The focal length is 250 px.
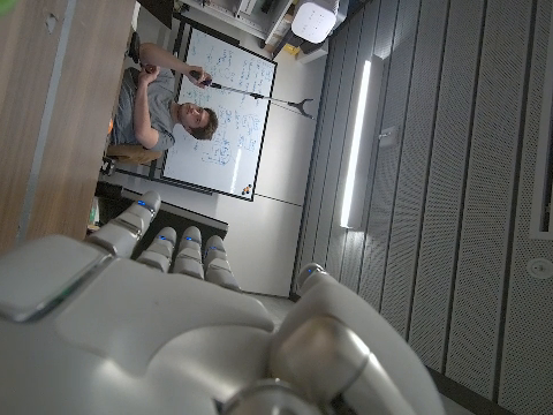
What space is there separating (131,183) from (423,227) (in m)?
2.098

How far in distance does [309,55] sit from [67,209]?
9.279ft

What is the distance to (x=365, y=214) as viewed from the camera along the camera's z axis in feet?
6.622

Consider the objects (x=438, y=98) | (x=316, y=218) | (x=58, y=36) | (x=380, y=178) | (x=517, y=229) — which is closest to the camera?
(x=58, y=36)

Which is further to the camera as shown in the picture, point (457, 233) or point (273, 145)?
point (273, 145)

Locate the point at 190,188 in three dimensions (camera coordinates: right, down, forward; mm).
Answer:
(-714, -143, 2021)

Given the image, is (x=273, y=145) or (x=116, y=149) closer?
(x=116, y=149)

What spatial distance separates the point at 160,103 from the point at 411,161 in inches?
63.44

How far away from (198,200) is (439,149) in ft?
5.905

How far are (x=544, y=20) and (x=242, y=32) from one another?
6.611 feet

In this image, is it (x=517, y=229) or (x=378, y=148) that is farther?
(x=378, y=148)

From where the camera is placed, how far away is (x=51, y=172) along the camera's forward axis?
274 millimetres

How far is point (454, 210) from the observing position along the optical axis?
4.853 ft

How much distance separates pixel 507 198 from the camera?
50.80 inches

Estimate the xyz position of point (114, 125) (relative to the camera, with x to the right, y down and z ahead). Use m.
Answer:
(-0.887, -0.416, 1.294)

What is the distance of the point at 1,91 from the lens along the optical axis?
0.567 ft

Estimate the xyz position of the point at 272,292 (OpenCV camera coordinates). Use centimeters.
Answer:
(-5.9, 81.3, 264.0)

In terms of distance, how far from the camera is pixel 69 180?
33.3cm

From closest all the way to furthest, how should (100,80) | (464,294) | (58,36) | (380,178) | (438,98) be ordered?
(58,36), (100,80), (464,294), (438,98), (380,178)

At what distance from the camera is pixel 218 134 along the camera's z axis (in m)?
2.126

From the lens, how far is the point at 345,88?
255.6cm

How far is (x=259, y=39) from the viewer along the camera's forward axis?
250.3 centimetres

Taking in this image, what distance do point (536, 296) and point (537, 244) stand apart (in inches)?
7.43
